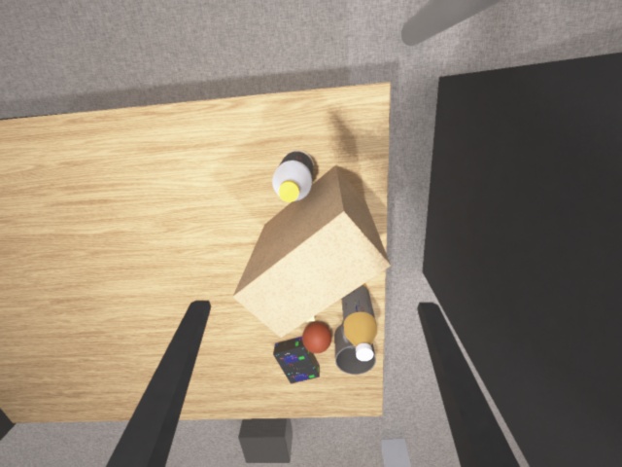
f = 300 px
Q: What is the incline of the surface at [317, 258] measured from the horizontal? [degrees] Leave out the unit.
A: 0
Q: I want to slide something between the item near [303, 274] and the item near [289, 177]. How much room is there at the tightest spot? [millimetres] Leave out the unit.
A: 15
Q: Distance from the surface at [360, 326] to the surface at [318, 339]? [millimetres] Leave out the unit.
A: 164
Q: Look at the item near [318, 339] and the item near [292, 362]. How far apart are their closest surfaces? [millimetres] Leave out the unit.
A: 9
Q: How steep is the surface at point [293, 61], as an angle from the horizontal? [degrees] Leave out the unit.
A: 0
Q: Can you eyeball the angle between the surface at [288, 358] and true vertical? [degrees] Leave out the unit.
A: 90
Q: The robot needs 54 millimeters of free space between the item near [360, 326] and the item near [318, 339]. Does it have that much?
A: Yes
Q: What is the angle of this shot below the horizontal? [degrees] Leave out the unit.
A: 64
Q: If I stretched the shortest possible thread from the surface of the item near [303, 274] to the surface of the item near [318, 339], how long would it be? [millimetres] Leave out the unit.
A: 183
